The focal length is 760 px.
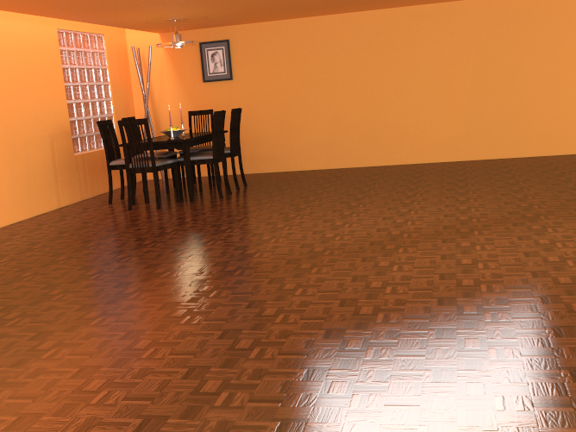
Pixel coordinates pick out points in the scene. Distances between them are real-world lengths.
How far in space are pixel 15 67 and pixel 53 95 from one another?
0.65 m

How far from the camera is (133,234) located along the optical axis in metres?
5.54

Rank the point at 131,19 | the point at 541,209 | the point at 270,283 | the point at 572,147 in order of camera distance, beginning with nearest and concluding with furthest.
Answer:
the point at 270,283 < the point at 541,209 < the point at 131,19 < the point at 572,147

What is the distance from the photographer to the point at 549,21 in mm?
8209

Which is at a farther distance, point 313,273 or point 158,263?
point 158,263

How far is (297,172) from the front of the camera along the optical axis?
8.83 metres

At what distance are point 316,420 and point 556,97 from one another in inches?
276

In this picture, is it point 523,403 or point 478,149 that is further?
point 478,149

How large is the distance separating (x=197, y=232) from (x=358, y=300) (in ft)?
7.49

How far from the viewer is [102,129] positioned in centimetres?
731

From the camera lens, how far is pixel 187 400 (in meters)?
2.39

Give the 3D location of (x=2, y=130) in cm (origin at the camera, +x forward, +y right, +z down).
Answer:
(656, -245, -73)

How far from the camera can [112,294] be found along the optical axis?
3828 millimetres

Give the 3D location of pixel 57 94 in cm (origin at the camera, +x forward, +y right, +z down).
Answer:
(752, -226, -119)

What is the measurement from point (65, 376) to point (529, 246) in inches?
102

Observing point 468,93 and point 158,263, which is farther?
point 468,93

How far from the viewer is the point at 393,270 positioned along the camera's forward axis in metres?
3.87

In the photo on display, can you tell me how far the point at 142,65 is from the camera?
9213 mm

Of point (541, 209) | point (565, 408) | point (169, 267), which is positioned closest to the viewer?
point (565, 408)

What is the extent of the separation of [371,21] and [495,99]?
63.2 inches

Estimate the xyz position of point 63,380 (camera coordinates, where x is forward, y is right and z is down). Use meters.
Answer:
(2.65, -0.79, 0.58)

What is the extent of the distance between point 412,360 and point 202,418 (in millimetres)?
767

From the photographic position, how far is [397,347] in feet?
8.96
